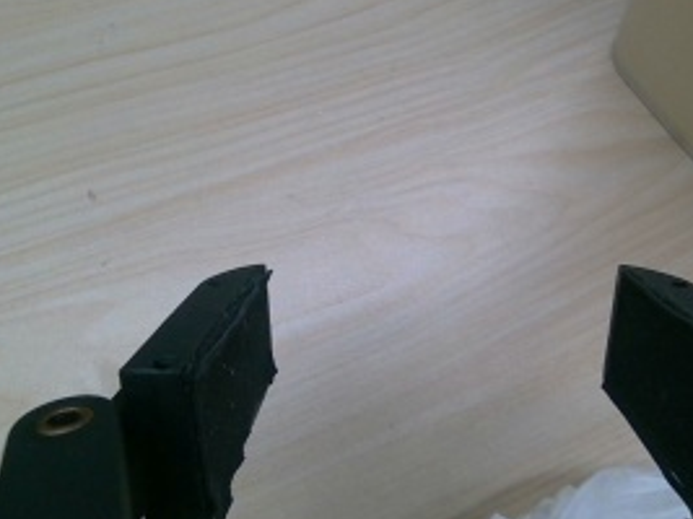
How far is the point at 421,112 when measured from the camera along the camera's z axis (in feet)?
0.710

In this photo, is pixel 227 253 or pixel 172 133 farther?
pixel 172 133

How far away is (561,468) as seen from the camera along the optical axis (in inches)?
5.95

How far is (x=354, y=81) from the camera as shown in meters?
0.226

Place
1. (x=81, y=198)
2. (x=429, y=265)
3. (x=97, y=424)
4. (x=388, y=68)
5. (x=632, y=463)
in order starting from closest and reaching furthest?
(x=97, y=424), (x=632, y=463), (x=429, y=265), (x=81, y=198), (x=388, y=68)

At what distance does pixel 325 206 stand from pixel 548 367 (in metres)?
0.092

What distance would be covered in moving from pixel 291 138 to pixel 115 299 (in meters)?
0.084

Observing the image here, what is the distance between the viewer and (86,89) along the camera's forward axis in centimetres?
23.3

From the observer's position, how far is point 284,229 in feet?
0.640

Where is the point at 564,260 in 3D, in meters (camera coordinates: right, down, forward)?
(0.073, 0.000, 0.182)

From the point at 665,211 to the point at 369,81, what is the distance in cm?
12.1

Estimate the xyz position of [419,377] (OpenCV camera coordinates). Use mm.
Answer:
(22, 35, 167)

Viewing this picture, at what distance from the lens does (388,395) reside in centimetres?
16.5

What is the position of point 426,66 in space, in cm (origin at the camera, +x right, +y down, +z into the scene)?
(3.3, -7.8, 22.8)

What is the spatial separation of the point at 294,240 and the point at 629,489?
4.87 inches

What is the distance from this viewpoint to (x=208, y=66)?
0.770ft

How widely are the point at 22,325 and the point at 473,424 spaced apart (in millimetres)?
143

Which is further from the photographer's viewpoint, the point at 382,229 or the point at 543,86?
the point at 543,86

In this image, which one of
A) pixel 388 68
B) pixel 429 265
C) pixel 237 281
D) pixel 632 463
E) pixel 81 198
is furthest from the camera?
pixel 388 68

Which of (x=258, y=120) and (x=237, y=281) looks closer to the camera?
(x=237, y=281)

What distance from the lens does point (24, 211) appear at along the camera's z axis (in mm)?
206

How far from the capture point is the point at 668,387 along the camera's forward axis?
77 mm

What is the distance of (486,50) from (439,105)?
0.036 metres
